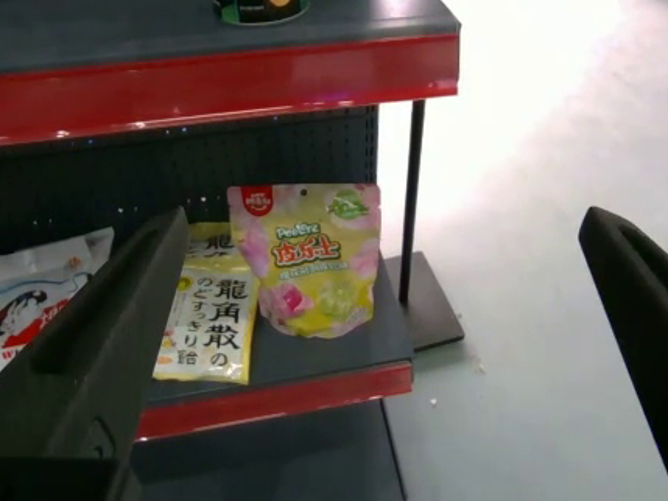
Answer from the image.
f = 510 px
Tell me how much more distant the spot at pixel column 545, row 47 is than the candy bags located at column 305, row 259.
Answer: 67.0 in
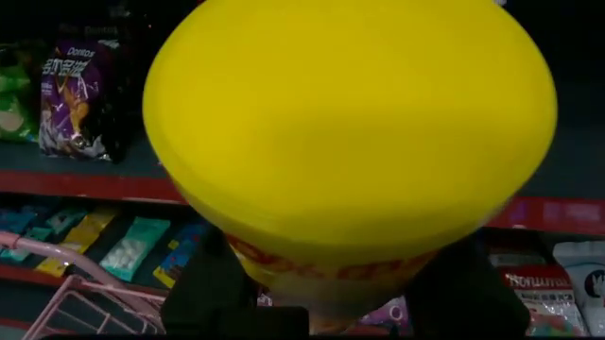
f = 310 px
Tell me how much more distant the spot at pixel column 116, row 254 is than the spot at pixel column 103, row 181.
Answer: 14.0 in
